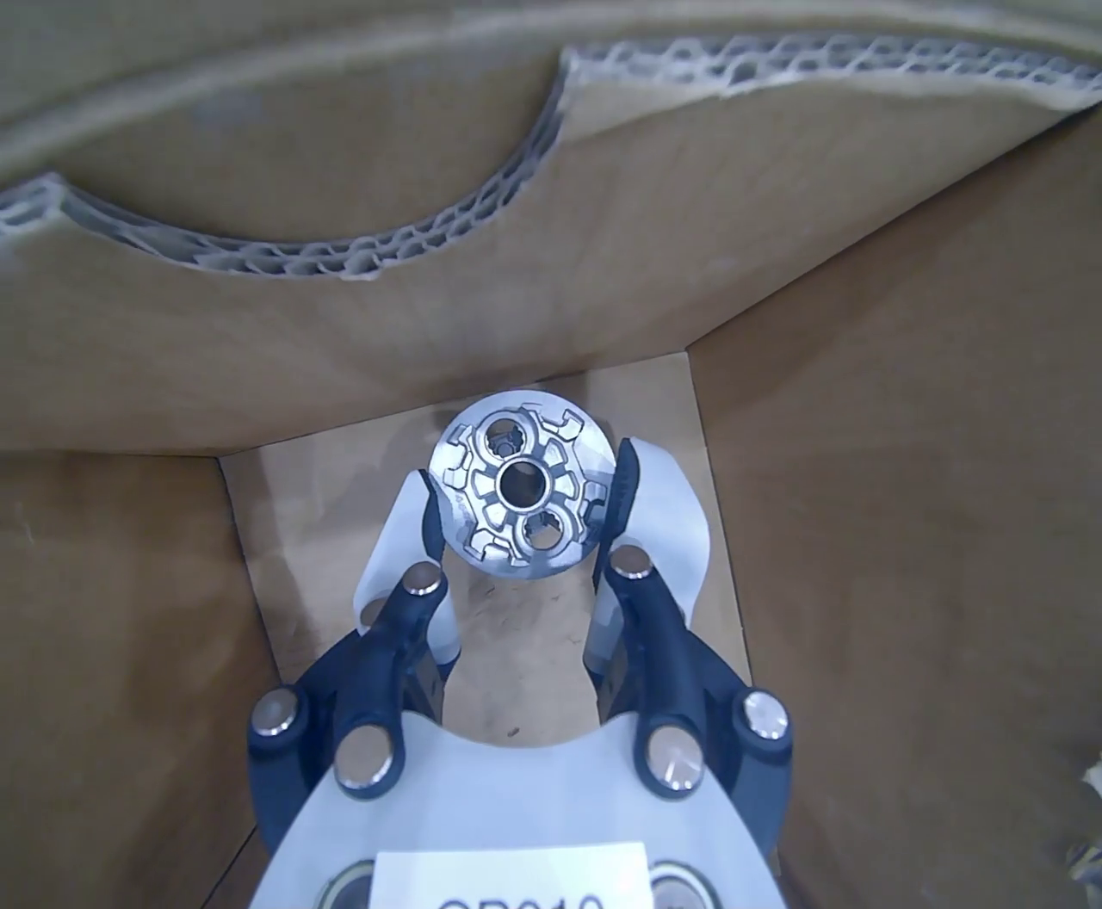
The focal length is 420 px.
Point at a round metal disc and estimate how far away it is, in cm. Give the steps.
Position in the image: (517, 493)
Edge pixels: (498, 576), (538, 391)
Span in pixels = √((538 − 498)² + (576 − 391)²) = 189 px
Physical span ≈ 5.4 cm
Distance from the camera = focal length × physical span ÷ span in pixels = 420 × 5.4 ÷ 189 = 12.0 cm
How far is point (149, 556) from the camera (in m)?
0.134
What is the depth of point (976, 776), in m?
0.092
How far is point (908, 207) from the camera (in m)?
0.080
